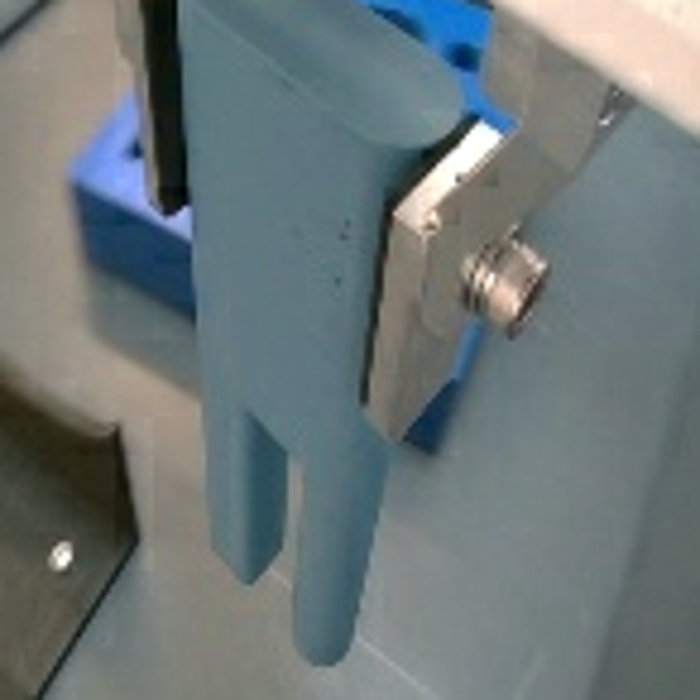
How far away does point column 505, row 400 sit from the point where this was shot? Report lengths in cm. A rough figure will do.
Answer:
Approx. 43 cm
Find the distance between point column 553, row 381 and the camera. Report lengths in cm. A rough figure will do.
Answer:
Approx. 44 cm
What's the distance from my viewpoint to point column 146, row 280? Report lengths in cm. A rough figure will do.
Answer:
Approx. 43 cm
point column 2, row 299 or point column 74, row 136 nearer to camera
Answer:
Point column 2, row 299
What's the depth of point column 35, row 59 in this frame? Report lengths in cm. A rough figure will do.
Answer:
Approx. 53 cm
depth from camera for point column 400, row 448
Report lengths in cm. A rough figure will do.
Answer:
Approx. 40 cm
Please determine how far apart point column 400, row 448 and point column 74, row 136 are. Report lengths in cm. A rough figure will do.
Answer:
Approx. 28 cm
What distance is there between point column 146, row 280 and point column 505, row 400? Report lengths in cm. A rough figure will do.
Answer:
Approx. 21 cm
